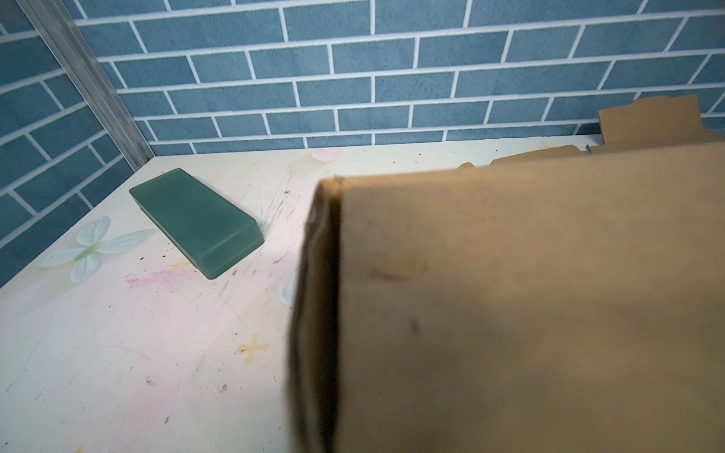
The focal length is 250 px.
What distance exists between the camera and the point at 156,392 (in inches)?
7.28

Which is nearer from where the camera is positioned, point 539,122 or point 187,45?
point 187,45

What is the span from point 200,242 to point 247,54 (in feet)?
0.983

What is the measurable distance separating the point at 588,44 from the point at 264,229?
50.1cm

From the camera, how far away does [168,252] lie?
0.286 meters

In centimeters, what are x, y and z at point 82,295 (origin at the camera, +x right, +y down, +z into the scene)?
(-26.9, 4.3, 25.3)

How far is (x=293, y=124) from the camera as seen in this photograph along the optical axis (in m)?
0.452

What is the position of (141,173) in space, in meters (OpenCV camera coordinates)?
(-0.347, -0.115, 0.419)

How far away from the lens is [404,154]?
0.396 m

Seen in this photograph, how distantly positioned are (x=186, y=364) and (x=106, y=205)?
30.9 centimetres

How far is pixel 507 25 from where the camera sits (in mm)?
346

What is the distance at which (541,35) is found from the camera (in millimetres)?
352

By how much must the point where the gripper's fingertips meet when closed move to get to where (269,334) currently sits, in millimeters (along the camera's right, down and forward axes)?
(-67, 16, 114)

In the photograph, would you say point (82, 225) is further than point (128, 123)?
No

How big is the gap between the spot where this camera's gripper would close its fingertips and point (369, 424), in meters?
0.023

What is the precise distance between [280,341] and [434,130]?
1.343ft

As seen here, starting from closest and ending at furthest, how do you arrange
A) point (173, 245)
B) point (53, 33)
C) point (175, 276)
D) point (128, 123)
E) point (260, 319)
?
1. point (260, 319)
2. point (175, 276)
3. point (173, 245)
4. point (53, 33)
5. point (128, 123)

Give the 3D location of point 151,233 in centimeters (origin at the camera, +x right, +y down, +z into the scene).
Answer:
(-24.5, -1.7, 31.1)

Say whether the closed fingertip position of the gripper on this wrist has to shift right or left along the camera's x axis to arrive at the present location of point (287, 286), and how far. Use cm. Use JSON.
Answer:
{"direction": "left", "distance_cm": 6.1}

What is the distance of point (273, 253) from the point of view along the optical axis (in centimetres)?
27.2

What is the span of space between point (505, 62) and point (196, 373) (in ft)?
1.696

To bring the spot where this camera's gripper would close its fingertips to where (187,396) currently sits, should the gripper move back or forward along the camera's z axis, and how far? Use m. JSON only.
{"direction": "forward", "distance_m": 0.087}

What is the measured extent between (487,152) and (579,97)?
0.177 m

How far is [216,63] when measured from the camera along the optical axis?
394 millimetres

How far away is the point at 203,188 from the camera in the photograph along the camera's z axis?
318 millimetres

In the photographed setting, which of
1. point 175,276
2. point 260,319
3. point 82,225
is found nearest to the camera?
point 260,319
